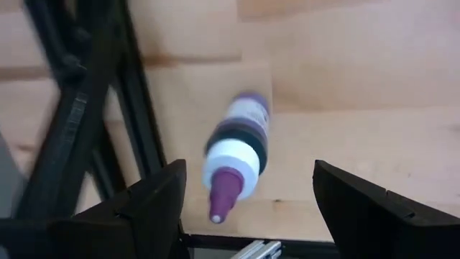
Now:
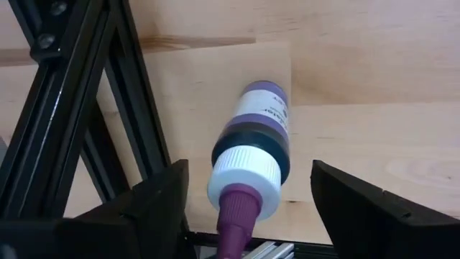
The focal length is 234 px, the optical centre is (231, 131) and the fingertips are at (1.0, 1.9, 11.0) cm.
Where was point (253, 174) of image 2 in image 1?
[238, 160]
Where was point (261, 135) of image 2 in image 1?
[245, 133]
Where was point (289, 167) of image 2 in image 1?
[266, 160]
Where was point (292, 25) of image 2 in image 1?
[271, 46]
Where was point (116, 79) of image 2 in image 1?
[123, 93]
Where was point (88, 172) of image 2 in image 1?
[94, 182]
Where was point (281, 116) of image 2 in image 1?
[262, 120]
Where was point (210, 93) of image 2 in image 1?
[204, 103]
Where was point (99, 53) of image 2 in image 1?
[111, 70]
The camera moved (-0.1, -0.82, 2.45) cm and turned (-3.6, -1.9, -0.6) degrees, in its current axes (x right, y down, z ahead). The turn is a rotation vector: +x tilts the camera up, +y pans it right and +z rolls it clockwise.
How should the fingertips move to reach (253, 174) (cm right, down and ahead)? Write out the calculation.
Same point in image 1: (238, 160)
Lens distortion: small
Corrected for the turn = (238, 160) rotated by (3.6, 1.9, 0.6) degrees = (245, 145)
Shift in y = 145 − 174 = -29 px
Pixels from centre = 145 − 131 = 14 px
Depth = (focal length × move down − pixels from centre × move ahead) / shift = (234 × (-0.82) − 14 × 2.45) / (-29) = (-191.88 − 34.3) / (-29) = -226.18 / (-29) = 7.8 cm
Right of the camera = (x − centre x) × depth / focal length = (253 − 231) × 7.8 / 234 = 0.7 cm
Down from the camera = (y − centre y) × depth / focal length = (174 − 131) × 7.8 / 234 = 1.4 cm
Offset = (right, down, depth) − fingertips = (0.7, 1.4, 7.8) − (1.0, 1.9, 11.0) = (-0.3, -0.5, -3.2) cm
Between the fingers? maybe
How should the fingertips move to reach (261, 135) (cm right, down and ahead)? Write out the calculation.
Same point in image 1: (245, 133)
Lens distortion: small
Corrected for the turn = (245, 133) rotated by (3.6, 1.9, 0.6) degrees = (253, 118)
Shift in y = 118 − 135 = -17 px
Pixels from centre = 118 − 131 = -13 px
Depth = (focal length × move down − pixels from centre × move ahead) / shift = (234 × (-0.82) − (-13) × 2.45) / (-17) = (-191.88 − (-31.85)) / (-17) = -160.03 / (-17) = 9.4 cm
Right of the camera = (x − centre x) × depth / focal length = (261 − 231) × 9.4 / 234 = 1.2 cm
Down from the camera = (y − centre y) × depth / focal length = (135 − 131) × 9.4 / 234 = 0.2 cm
Offset = (right, down, depth) − fingertips = (1.2, 0.2, 9.4) − (1.0, 1.9, 11.0) = (0.2, -1.7, -1.6) cm
Between the fingers? no
